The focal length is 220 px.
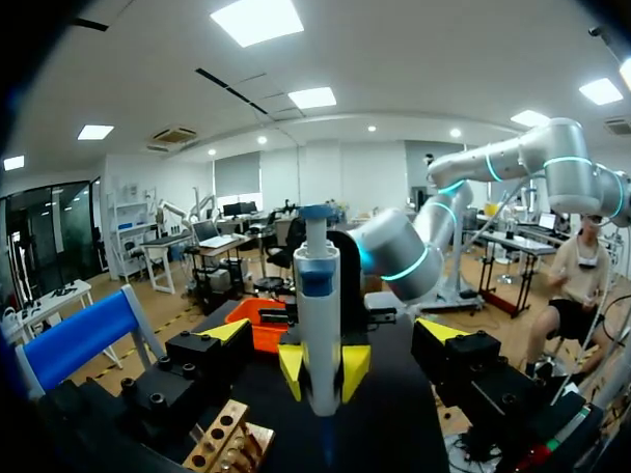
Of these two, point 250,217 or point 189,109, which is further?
point 250,217

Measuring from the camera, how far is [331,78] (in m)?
2.158

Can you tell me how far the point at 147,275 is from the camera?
10.922 feet

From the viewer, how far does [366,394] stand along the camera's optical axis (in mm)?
357

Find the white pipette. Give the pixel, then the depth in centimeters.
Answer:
(318, 324), 11.7 centimeters

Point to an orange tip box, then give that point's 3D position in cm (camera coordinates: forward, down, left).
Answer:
(267,339), at (50.3, 25.8, 12.5)

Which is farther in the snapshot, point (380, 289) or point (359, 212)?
point (359, 212)

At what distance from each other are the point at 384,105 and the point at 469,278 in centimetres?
295.3

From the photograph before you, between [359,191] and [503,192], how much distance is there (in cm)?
395.6

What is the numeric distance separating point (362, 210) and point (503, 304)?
3.911m

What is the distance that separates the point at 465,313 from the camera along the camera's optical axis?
1727 millimetres

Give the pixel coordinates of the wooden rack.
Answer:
(222, 439)

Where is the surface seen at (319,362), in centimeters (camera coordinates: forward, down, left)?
(12.1, 7.8, -0.1)

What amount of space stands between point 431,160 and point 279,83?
1.992 meters

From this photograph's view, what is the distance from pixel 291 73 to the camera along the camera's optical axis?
1.997m

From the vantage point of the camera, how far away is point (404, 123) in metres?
3.503

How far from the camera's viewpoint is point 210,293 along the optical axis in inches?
87.19

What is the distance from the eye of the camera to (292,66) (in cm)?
185.9

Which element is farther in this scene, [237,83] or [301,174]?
[301,174]

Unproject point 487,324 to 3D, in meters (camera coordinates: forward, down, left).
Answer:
(1.457, 0.811, -1.573)
